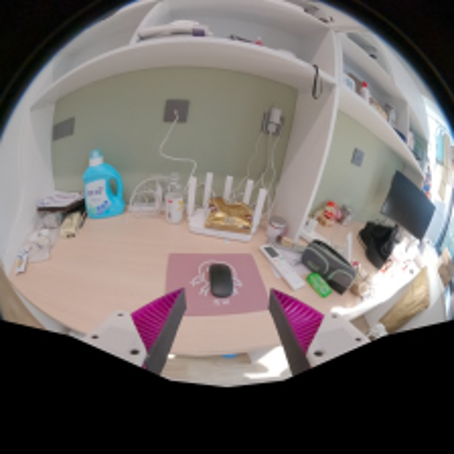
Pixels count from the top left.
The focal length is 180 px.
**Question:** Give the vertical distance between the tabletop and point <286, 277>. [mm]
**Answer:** 19 mm.

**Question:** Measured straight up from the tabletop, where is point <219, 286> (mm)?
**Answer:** 24 mm.

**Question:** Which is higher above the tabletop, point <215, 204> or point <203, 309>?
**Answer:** Point <215, 204>.

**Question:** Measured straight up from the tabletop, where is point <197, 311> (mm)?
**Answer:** 0 mm.

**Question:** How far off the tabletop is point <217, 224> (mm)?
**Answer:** 56 mm.

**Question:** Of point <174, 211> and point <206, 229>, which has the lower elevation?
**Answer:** Point <206, 229>.

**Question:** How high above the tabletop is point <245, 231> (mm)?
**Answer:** 48 mm.

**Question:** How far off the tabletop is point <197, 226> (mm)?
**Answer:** 32 mm.

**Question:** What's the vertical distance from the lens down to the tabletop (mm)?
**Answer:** 372 mm.

